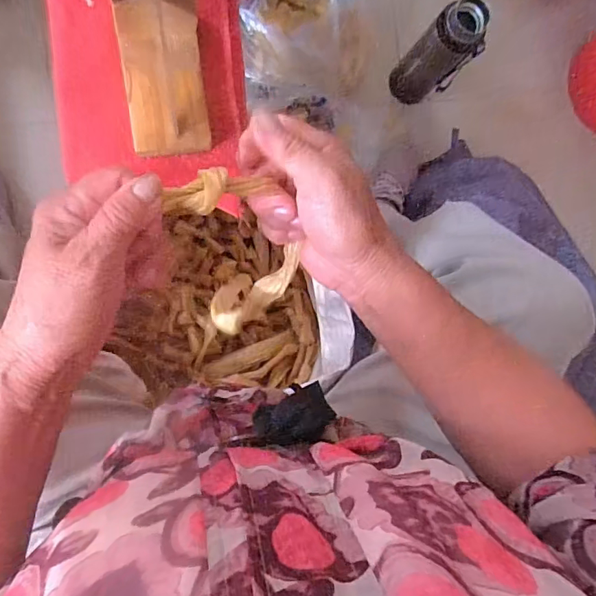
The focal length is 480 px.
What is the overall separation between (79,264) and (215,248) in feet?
1.326

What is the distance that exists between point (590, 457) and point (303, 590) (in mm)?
197

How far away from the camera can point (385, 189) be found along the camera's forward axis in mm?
787

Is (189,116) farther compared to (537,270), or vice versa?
(537,270)

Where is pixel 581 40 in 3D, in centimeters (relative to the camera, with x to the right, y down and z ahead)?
(50.3, -45.7, 91.8)

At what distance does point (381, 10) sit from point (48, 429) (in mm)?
870

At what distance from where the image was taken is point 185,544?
0.658ft

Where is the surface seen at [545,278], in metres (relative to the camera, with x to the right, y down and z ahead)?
(0.223, -0.017, 0.454)

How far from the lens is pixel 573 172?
108.3 cm

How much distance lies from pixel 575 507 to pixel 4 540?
1.002ft

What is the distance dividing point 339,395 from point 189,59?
339 millimetres

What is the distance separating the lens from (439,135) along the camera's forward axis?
903 mm

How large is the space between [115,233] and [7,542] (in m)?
0.173

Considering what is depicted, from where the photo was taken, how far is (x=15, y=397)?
0.240 metres

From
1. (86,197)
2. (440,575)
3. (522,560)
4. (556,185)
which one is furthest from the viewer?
(556,185)

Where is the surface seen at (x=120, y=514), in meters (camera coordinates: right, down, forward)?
(-0.084, 0.103, 0.220)

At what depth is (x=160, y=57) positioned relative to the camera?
36.9cm

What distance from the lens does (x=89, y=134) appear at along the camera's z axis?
1.234ft

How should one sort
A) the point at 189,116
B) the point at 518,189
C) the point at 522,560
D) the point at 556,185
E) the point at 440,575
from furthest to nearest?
the point at 556,185 → the point at 518,189 → the point at 189,116 → the point at 522,560 → the point at 440,575

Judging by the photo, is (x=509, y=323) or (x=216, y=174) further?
(x=509, y=323)

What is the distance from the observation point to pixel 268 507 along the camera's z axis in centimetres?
23.2

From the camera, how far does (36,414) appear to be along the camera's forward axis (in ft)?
0.819

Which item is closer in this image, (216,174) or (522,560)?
(522,560)
